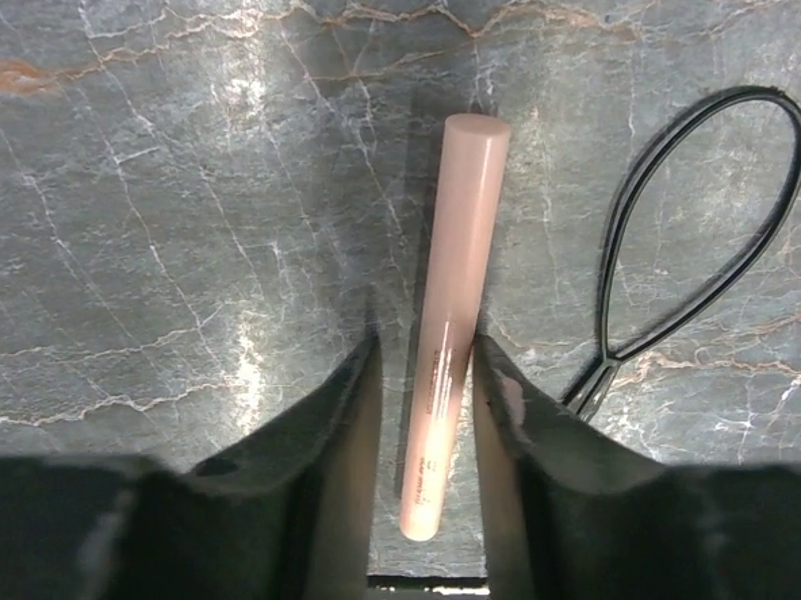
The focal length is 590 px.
The distance between the lens and the pink stick @ (459,262) is 12.5 cm.
Edge to edge, the pink stick @ (459,262) spans 1.3 cm.
